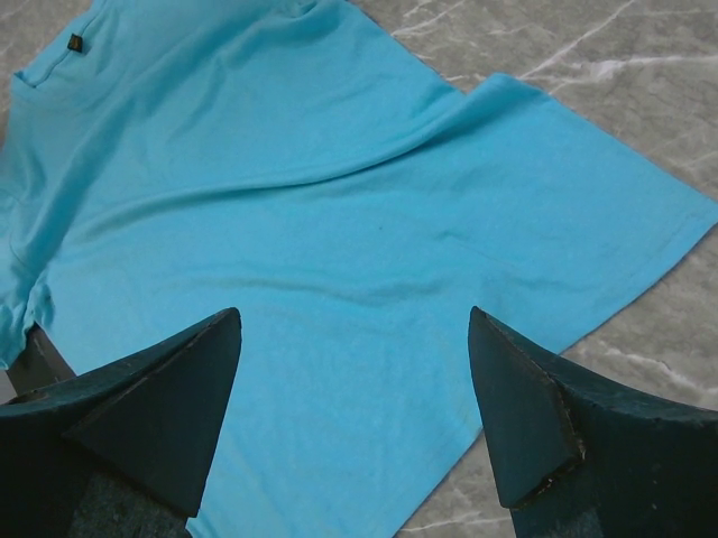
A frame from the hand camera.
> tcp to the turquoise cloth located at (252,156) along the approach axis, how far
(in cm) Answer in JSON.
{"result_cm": 22}
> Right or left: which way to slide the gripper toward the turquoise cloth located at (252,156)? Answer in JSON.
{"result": "left"}
